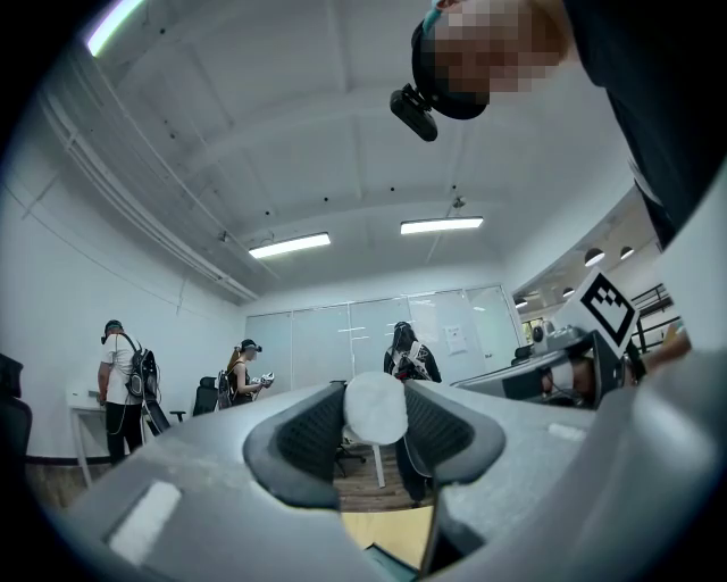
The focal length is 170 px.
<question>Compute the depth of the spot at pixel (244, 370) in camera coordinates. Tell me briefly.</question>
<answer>Depth: 1.52 m.</answer>
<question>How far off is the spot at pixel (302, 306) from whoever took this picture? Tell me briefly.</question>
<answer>Roughly 2.92 m.</answer>
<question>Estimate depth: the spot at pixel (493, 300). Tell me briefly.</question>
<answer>2.67 m from the camera.</answer>
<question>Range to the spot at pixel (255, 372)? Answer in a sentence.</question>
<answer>That's 2.52 m.</answer>
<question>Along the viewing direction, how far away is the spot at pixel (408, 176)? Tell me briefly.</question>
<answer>Roughly 2.13 m.</answer>
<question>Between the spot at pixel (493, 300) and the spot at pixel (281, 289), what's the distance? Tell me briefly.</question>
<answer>3.93 m or so.</answer>
